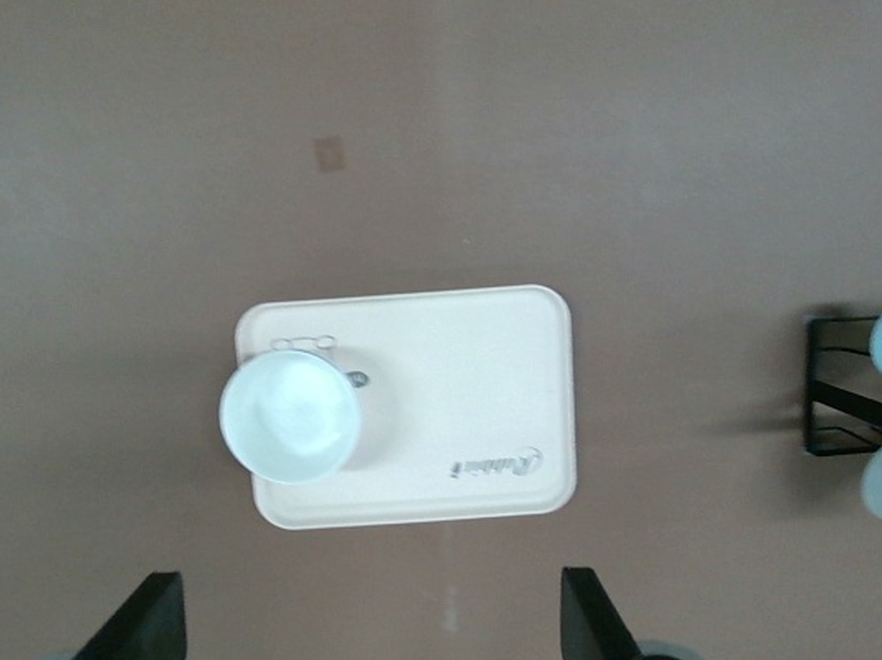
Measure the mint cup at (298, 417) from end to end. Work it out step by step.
Actual size ≈ 12.3 cm
Endpoints: (219, 417), (360, 417)
Size in pixels = 360 − 219 = 141 px
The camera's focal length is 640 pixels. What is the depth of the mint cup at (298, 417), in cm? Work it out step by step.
Distance from the camera = focal length × actual size / size in pixels = 640 × 12.3 / 141 = 55.8 cm
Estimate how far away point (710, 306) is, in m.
0.59
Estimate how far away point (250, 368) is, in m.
0.56
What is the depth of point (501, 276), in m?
0.58
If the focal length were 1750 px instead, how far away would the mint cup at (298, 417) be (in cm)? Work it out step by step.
Distance from the camera = focal length × actual size / size in pixels = 1750 × 12.3 / 141 = 152.7 cm
